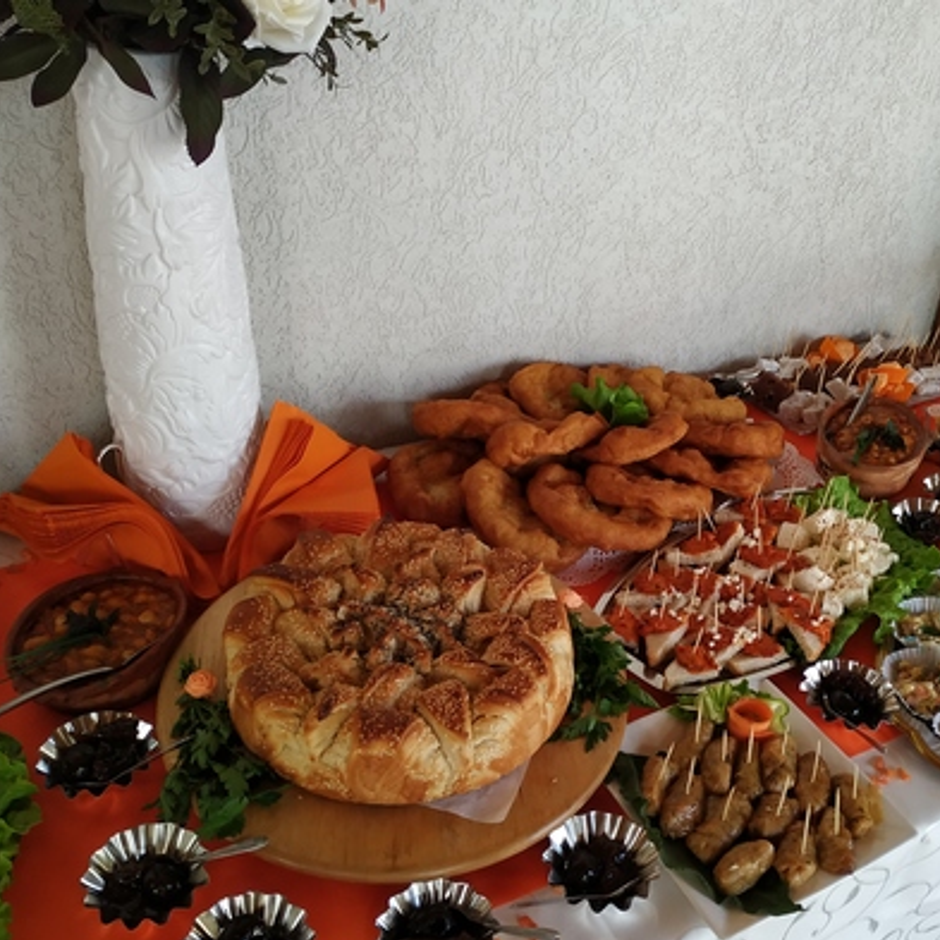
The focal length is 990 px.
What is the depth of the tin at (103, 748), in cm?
73.1
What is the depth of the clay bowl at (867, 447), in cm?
125.8
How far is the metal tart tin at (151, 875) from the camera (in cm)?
65.3
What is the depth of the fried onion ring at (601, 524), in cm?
111.0
